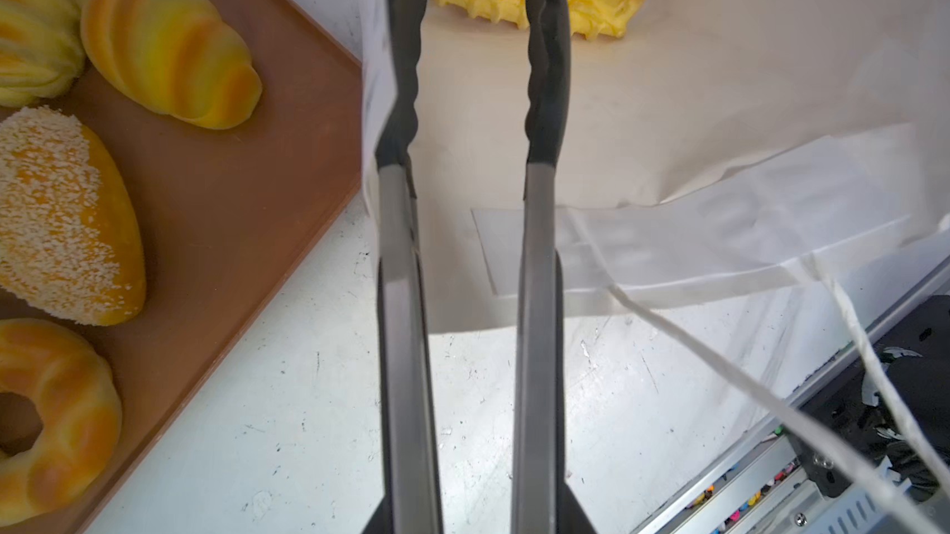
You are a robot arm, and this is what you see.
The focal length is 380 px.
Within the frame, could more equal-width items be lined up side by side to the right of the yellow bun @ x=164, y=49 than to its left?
yes
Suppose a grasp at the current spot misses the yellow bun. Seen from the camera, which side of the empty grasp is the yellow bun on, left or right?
left
